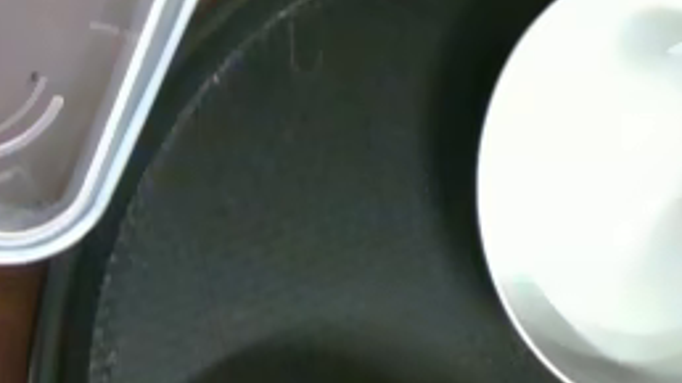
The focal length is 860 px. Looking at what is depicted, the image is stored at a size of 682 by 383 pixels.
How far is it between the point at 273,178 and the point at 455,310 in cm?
8.4

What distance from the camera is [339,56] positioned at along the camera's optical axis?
1.039 feet

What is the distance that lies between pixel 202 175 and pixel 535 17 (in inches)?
5.59

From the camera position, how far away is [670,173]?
34.7 cm

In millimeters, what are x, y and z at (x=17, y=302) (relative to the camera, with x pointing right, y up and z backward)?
(-95, -33, -289)

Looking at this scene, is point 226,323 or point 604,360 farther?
point 604,360

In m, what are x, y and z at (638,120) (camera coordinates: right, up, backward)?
(0.124, 0.030, -0.344)

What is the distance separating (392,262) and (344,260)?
0.058ft

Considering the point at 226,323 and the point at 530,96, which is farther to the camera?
the point at 530,96

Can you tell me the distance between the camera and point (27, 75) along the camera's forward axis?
288 mm

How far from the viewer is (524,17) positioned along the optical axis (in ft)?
1.100

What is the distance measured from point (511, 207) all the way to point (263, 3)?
0.385 ft

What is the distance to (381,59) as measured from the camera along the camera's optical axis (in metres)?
0.321

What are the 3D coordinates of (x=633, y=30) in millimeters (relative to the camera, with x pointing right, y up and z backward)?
(121, 68, -342)

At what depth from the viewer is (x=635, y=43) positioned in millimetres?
343

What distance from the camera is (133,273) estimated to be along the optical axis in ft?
0.974

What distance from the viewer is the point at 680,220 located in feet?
1.143

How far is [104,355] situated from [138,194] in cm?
5.2

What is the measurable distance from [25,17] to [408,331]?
162 millimetres

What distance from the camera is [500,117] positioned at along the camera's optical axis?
316mm
